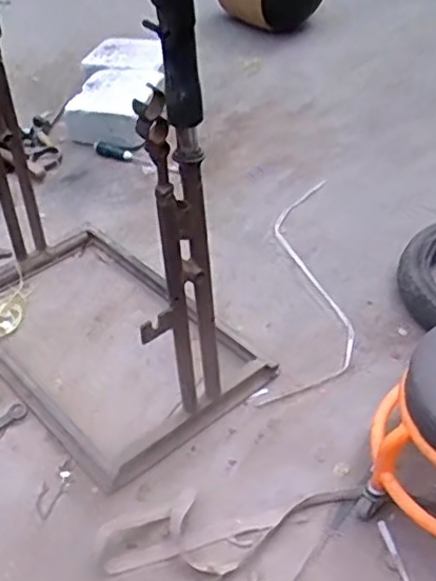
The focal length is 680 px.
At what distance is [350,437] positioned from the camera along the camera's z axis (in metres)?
1.062

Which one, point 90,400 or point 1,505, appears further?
point 90,400

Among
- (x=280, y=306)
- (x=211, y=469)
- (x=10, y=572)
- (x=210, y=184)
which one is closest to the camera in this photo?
(x=10, y=572)

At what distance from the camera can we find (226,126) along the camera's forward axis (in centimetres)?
169.2

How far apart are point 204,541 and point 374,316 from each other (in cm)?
53.5

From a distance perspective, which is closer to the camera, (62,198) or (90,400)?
(90,400)

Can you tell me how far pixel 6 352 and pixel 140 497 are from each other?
371 millimetres

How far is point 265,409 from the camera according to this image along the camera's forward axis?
1.087 meters

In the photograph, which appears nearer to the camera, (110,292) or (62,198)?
(110,292)

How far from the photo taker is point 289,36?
1.976m

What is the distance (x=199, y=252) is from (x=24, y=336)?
475 millimetres

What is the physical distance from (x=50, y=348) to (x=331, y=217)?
2.081 feet

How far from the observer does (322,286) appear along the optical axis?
131.5 cm

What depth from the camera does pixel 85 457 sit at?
1.007 metres

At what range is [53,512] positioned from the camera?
966 mm

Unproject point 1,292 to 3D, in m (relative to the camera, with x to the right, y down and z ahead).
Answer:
(-0.412, 0.004, 1.269)

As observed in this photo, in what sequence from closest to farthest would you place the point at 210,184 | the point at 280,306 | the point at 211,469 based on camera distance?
the point at 211,469, the point at 280,306, the point at 210,184

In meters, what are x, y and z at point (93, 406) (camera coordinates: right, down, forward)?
(-0.207, 0.193, 1.101)

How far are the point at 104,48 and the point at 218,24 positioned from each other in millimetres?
413

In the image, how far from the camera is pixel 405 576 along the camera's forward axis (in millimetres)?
896

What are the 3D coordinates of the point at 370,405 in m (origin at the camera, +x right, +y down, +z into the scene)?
(0.247, 0.189, 1.108)

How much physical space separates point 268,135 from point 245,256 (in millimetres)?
371

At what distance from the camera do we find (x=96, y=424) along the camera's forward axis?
1.080 metres
